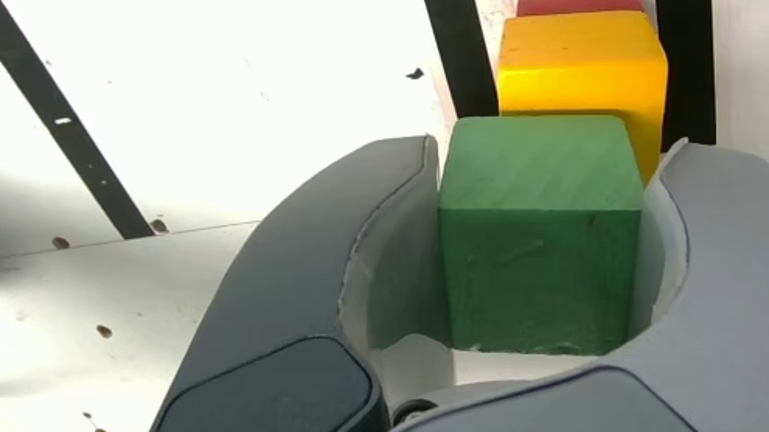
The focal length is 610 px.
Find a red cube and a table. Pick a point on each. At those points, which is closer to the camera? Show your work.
Red cube: pixel (581, 0), depth ≈ 21.2 cm
Table: pixel (224, 14), depth ≈ 23.6 cm
Depths: 21.2 < 23.6
Closer: red cube
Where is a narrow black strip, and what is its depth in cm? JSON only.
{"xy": [41, 92], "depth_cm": 26.9}
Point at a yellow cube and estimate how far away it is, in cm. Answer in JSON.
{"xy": [584, 80], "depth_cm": 14.5}
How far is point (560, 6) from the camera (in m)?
0.212
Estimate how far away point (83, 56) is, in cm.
25.5
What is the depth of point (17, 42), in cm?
25.6
